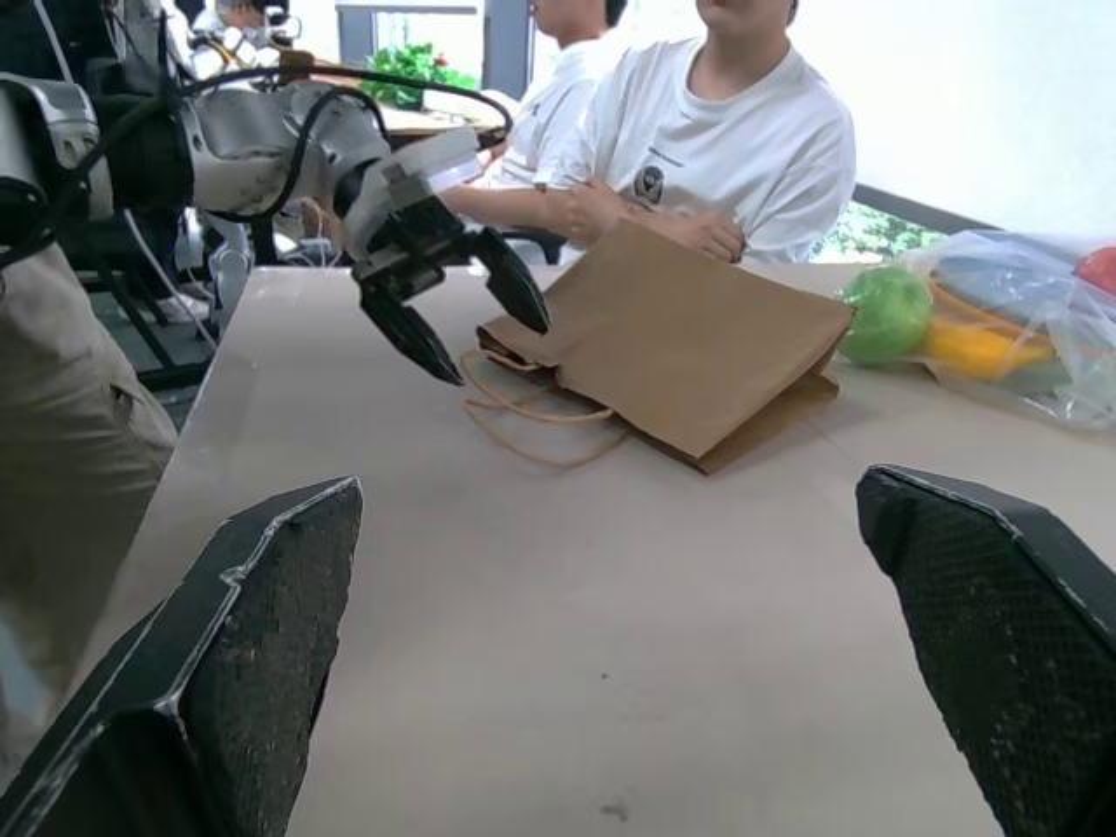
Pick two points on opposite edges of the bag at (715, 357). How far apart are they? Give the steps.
Physical size ≈ 21.0 cm
Edge pixels: (562, 277), (817, 411)
Size in the image = sqrt((817 - 562)^2 + (411 - 277)^2) = 288 px
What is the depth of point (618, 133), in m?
1.018
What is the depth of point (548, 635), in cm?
26.1
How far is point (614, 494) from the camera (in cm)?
34.5
